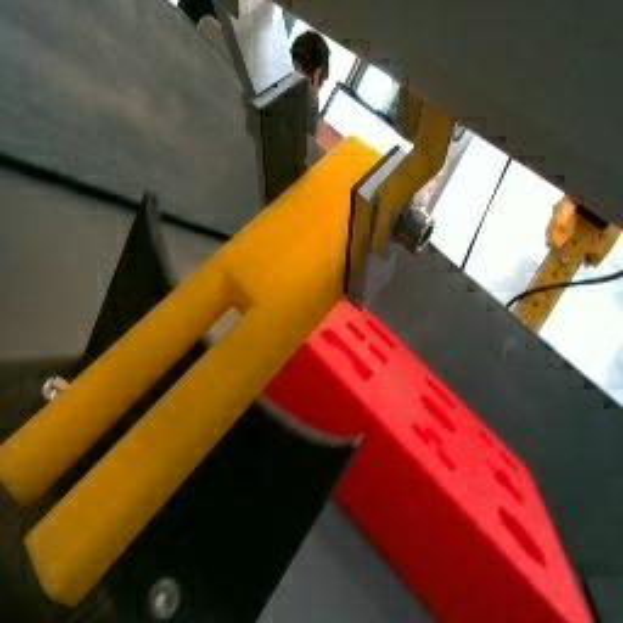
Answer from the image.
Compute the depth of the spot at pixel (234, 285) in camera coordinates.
~5.0 in
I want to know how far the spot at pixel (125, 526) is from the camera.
~3.9 in
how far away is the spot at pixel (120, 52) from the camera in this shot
~14.5 in
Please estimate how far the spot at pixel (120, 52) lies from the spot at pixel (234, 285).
~13.4 in
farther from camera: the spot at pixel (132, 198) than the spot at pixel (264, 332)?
yes
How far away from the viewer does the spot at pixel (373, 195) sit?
~4.2 in
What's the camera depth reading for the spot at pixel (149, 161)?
~15.1 in
